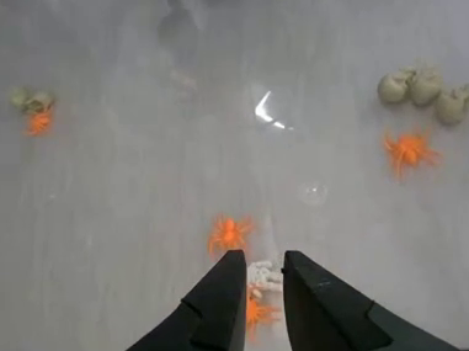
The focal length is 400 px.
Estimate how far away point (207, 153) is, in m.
0.269
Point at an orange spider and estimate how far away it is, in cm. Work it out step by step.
Pixel: (410, 150)
Opposite edges: (391, 156), (426, 141)
Size in pixels = sqrt((426 - 391)^2 + (156 - 141)^2) = 38 px
Actual size: about 2.0 cm
Depth = focal length * actual size / size in pixels = 400 * 2.0 / 38 = 21.1 cm
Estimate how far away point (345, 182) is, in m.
0.229
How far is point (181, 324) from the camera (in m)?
0.067
